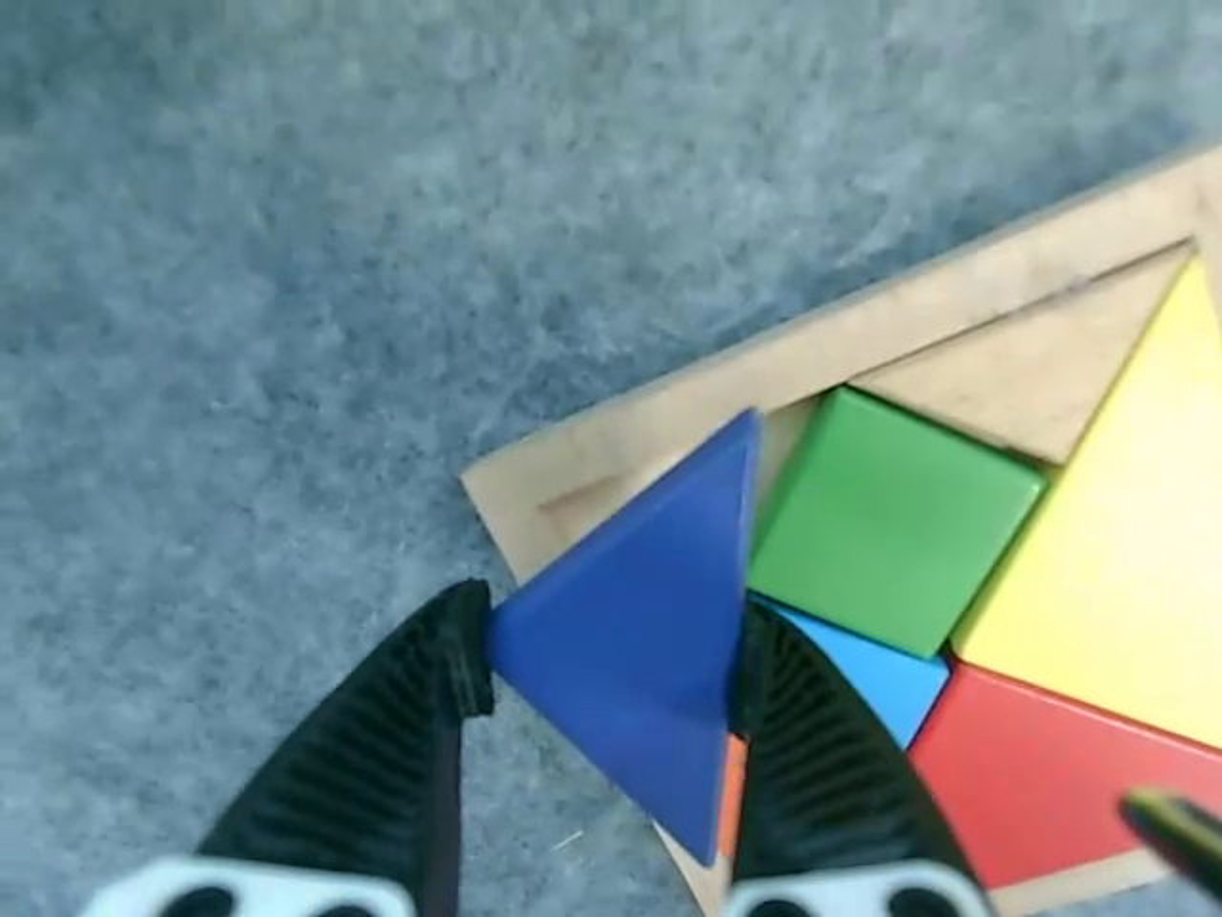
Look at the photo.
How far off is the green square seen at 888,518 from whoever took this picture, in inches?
~5.3 in
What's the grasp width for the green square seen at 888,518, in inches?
~1.4 in
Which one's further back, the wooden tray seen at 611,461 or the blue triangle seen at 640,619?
The wooden tray
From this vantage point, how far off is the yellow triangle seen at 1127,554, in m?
~0.133 m
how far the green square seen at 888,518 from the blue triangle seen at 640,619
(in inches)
~1.8 in
